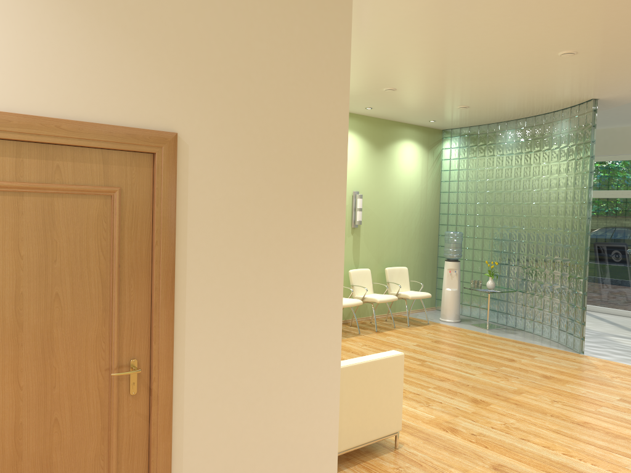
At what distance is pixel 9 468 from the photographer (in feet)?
6.79

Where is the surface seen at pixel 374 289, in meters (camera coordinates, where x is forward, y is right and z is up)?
(9.19, 1.00, -0.90)

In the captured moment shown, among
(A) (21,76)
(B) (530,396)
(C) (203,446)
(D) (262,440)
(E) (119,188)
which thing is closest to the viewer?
(A) (21,76)

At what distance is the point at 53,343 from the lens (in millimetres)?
2146

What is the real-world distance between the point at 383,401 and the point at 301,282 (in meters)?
1.57

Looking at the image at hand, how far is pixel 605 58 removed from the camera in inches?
208

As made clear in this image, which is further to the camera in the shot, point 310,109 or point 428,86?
point 428,86

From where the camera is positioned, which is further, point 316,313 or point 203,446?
point 316,313

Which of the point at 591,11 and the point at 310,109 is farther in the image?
the point at 591,11

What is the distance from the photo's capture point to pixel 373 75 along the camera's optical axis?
6214 millimetres

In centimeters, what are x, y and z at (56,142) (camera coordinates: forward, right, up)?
(209, -99, 36)

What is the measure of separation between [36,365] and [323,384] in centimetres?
150

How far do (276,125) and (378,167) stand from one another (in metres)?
6.47

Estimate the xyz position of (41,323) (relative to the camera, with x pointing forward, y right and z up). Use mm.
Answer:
(2113, -1059, -335)

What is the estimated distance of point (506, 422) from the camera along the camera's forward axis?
4774mm

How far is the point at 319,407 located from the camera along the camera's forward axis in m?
3.04

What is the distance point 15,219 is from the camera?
2034mm

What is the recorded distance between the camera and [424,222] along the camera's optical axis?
32.5 ft

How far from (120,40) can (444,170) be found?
333 inches

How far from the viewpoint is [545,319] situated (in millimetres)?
8147

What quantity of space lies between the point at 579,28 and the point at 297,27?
2881mm

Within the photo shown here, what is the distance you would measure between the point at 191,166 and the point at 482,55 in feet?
12.6

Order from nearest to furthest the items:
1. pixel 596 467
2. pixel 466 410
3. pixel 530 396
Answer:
pixel 596 467 → pixel 466 410 → pixel 530 396
